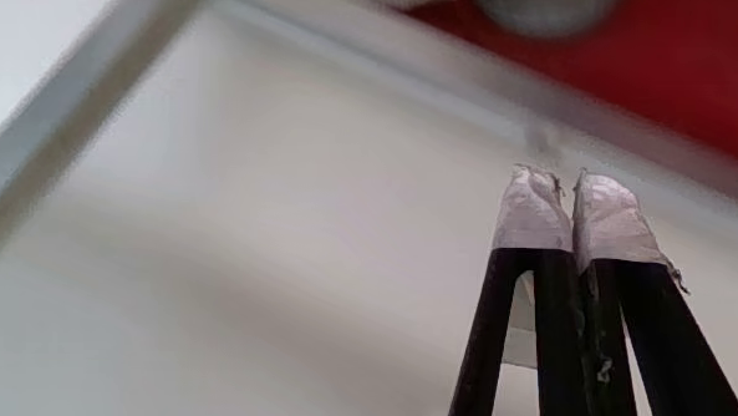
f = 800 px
How far apart, point to point, are the spot at pixel 199,82 and the spot at pixel 310,64? Report lengths in millimeters. Leave out the unit. Answer: 65
What is the true 3D distance from the spot at pixel 369,344 to the spot at pixel 589,74? Report lengths in millimeters. Leave out the unit. Answer: 199
I'd like to know the distance between the spot at pixel 428,104 and the spot at pixel 146,194. Report lengths in millimeters. Leave out the unit. Answer: 167
Is it the spot at pixel 199,82 or the spot at pixel 369,344 that's farther from the camera? Answer: spot at pixel 199,82
What distance is the spot at pixel 697,75 from the camera at? Report lengths in millimeters. Leave out the unit. Answer: 447
I'd like the distance from the camera to the spot at pixel 428,104. Report lengths in millimeters. Leave out the unit. Answer: 458
How far into the scene is the spot at pixel 589,74, counting from the camera? Report lengths in millimeters. Leave out the unit. Answer: 462
What distance is the spot at pixel 146,194 from the camera at? Report lengths in millimeters. Leave out the unit. Answer: 484
